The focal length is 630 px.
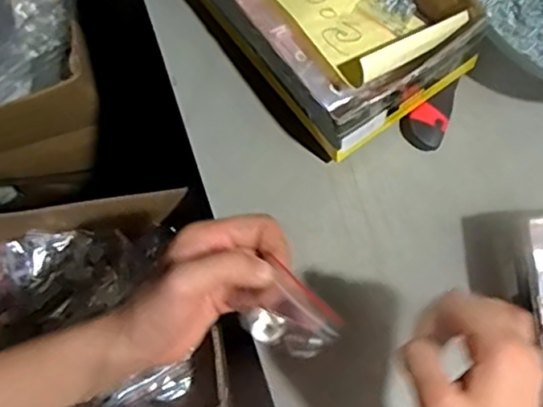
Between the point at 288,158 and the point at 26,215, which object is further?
the point at 26,215

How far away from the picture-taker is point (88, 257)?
70.7cm

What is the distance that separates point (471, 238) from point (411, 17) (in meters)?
0.22

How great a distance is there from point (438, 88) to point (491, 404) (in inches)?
13.26

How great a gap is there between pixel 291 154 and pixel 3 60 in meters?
0.54

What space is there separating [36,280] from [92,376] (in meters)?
0.32

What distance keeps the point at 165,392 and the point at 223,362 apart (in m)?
0.09

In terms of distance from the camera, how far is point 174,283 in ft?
1.23

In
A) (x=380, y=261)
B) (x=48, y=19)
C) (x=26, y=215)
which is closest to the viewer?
(x=380, y=261)

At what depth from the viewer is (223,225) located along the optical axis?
417mm

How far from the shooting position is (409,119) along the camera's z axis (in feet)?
1.96

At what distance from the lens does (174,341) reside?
40.4 centimetres

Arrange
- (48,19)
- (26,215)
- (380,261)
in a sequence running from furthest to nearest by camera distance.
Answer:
(48,19) → (26,215) → (380,261)

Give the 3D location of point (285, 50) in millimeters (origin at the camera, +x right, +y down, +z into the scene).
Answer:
(15, -139, 587)

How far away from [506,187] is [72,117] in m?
0.66

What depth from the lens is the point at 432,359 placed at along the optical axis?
0.35 meters

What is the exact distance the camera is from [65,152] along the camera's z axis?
1076mm

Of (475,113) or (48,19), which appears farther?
(48,19)

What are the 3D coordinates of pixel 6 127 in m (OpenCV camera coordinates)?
(-0.384, -0.108, 0.966)

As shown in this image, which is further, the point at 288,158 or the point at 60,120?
the point at 60,120

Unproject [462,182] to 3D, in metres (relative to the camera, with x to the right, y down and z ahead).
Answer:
(0.185, -0.020, 0.595)

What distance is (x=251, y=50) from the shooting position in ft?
1.92

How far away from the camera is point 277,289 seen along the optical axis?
1.317 feet
